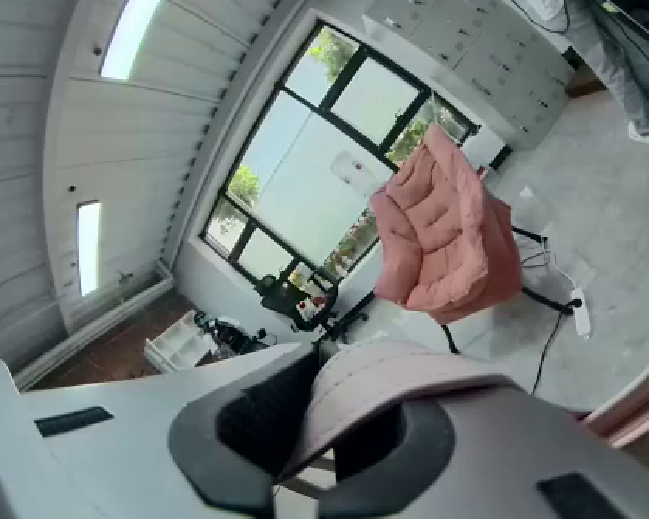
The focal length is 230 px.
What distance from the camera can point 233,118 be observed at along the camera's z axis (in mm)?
2362

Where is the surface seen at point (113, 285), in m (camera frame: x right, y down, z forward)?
(-2.920, 0.454, 2.642)

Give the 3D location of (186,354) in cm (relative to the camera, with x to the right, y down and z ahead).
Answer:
(-196.2, 140.5, 304.4)

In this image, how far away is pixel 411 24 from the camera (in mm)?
1275

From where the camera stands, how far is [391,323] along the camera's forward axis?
2.13 metres

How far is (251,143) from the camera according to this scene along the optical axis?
2.79 metres

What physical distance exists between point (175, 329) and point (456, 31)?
15.770 ft

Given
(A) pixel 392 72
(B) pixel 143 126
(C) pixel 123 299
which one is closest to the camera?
(B) pixel 143 126

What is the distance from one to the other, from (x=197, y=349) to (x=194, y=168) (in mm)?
2585

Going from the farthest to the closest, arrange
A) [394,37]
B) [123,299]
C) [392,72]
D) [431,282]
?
1. [123,299]
2. [392,72]
3. [394,37]
4. [431,282]

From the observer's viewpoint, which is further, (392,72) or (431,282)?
(392,72)

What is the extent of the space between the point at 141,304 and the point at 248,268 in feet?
5.81

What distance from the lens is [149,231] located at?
280.3cm

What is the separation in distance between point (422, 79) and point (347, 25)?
969mm

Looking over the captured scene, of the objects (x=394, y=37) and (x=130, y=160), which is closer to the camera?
(x=394, y=37)

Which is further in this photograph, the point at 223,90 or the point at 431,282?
the point at 223,90

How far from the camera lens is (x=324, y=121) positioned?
246.0 cm

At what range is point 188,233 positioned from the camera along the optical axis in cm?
327.9

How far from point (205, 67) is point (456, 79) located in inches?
92.32

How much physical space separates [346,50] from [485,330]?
295.3 cm

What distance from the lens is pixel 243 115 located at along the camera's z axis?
7.736 ft

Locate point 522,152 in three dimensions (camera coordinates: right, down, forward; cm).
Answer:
(184.0, -92.5, 164.6)

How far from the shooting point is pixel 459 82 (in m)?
1.45
